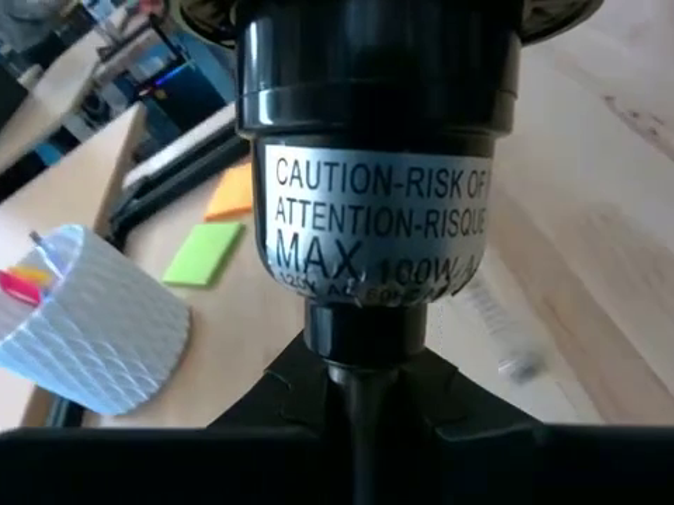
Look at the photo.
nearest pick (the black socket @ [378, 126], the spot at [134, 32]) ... The black socket @ [378, 126]
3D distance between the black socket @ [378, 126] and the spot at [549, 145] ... 31.0 cm
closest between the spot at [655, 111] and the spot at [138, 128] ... The spot at [655, 111]
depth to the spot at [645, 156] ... 28.6 cm
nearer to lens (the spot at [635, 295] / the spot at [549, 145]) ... The spot at [635, 295]
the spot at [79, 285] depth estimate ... 30.7 cm
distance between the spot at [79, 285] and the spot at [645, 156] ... 37.8 cm
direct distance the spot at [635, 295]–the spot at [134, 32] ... 217.5 cm
